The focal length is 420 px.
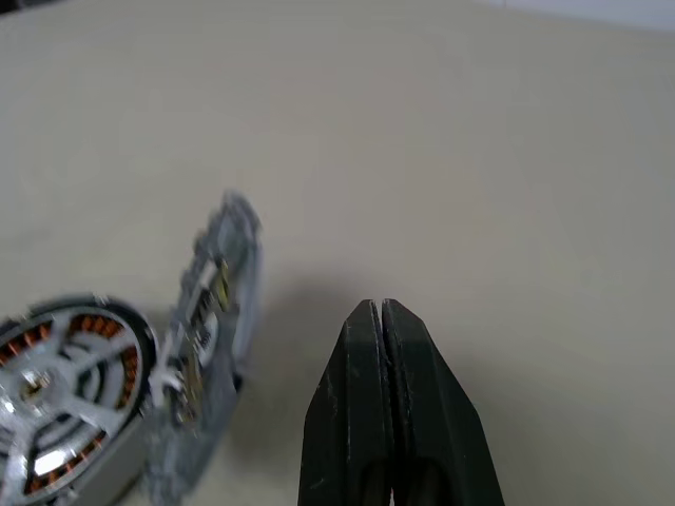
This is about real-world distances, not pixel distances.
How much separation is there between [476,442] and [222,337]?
7.4 centimetres

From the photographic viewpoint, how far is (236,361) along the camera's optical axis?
0.118m

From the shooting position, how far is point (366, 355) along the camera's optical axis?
0.074 metres

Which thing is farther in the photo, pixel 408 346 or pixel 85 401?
pixel 85 401

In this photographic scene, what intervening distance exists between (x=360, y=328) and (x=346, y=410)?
0.77 inches

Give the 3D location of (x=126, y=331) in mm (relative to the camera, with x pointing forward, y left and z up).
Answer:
(139, 70, -27)

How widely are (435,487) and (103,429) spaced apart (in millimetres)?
101

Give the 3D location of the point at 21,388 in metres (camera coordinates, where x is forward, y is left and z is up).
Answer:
(0.124, 0.094, -0.042)

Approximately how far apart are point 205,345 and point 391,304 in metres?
0.055

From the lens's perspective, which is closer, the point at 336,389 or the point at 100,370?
the point at 336,389

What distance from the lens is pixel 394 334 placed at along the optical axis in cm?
8.1

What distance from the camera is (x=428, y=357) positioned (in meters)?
0.075

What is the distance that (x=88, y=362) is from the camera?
0.132 metres

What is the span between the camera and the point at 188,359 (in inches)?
4.34

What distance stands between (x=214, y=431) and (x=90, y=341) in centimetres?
6.1

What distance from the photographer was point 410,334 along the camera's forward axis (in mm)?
80

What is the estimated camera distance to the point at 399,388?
0.070 m

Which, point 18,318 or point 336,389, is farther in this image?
point 18,318

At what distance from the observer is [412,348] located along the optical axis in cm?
7.7

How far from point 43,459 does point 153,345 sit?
0.136ft

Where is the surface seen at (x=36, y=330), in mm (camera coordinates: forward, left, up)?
(138, 99, -27)
